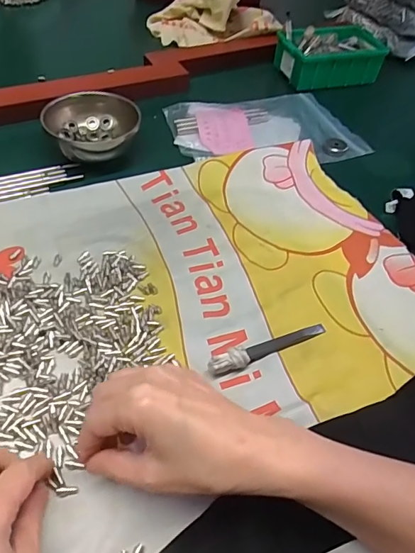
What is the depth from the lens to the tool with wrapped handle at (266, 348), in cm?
36.0
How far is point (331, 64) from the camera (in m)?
0.665
